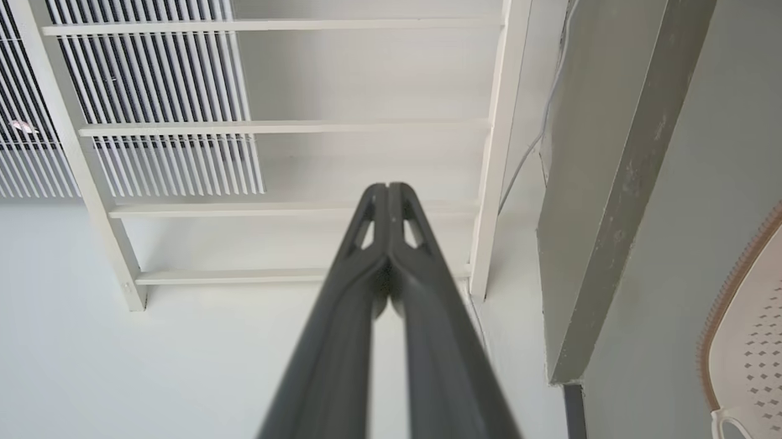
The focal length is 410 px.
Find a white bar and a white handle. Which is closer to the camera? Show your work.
White bar: at (287, 127), depth ~ 79.2 cm
White handle: at (721, 416), depth ~ 39.5 cm
Compare the depths: 39.5 < 79.2
Answer: white handle
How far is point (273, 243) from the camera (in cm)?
103.0
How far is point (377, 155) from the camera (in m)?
1.08
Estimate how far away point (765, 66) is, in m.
0.48
